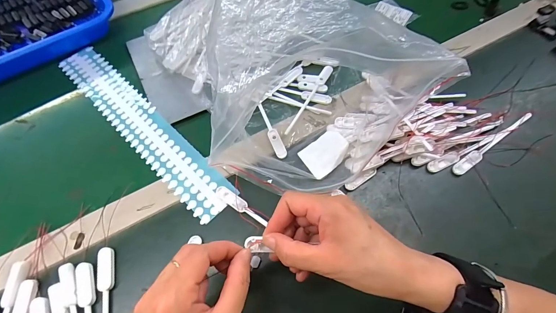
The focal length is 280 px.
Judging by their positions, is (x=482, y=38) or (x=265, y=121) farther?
(x=482, y=38)

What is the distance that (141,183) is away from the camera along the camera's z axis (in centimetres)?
36.4

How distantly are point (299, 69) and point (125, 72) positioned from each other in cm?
28.0

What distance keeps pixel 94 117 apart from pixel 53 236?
17.3cm

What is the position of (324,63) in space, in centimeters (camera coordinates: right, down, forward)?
(7.3, -14.7, 44.7)

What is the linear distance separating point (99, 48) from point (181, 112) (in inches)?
8.52

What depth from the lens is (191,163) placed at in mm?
375

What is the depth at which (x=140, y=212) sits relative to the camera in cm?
34.7

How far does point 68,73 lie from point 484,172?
62.6 cm

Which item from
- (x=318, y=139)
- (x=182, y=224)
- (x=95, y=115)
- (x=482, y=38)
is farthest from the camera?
(x=482, y=38)

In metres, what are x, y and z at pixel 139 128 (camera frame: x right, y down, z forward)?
(-0.198, -0.039, 0.403)

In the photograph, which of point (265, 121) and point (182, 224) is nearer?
point (182, 224)

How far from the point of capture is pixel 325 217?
233 millimetres

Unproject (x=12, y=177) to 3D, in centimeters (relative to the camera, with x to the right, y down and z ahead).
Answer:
(-35.1, 2.8, 37.3)

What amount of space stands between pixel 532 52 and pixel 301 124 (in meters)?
0.39

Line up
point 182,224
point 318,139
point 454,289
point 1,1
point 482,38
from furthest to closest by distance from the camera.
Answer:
point 1,1 > point 482,38 > point 318,139 > point 182,224 > point 454,289

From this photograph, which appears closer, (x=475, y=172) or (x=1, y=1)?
(x=475, y=172)

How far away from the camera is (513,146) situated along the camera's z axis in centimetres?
37.5

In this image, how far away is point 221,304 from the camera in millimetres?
216

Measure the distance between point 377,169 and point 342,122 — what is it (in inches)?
3.00

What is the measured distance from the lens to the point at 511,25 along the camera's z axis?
1.539ft

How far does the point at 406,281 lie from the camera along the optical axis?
0.21m

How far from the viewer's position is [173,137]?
1.289ft
